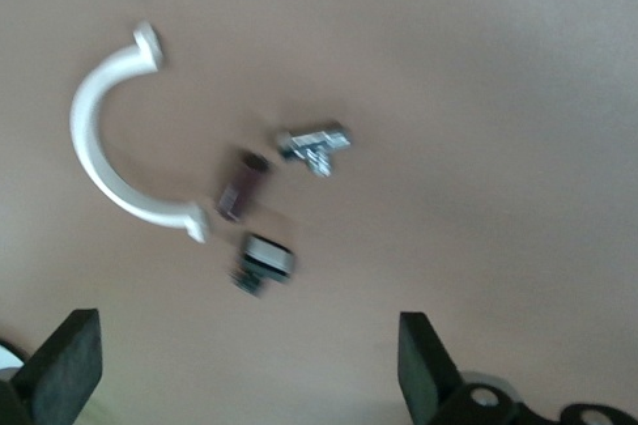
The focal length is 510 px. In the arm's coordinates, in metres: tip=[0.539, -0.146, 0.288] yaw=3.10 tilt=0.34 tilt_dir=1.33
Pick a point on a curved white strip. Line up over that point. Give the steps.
Curved white strip: pixel (141, 58)
Where the gripper would land: (292, 82)
Gap right in the image ≈ -0.121 m
Gap up in the image ≈ 0.026 m
Image right, in the arm's axes = (cos(yaw), sin(yaw)) = (cos(3.10), sin(3.10)) = (-0.999, 0.042)
Image up, in the arm's axes = (-sin(yaw), cos(yaw)) = (-0.042, -0.999)
Move = gap right × image right + gap up × image up = -0.121 × (-0.999, 0.042) + 0.026 × (-0.042, -0.999) = (0.120, -0.031) m
New position = tip + move = (0.539, -0.146) + (0.120, -0.031) = (0.659, -0.177) m
Distance to move = √(0.120² + (-0.031)²) = 0.124 m
Lined up to begin with (within 0.02 m)? 0.124 ≥ 0.02, so no
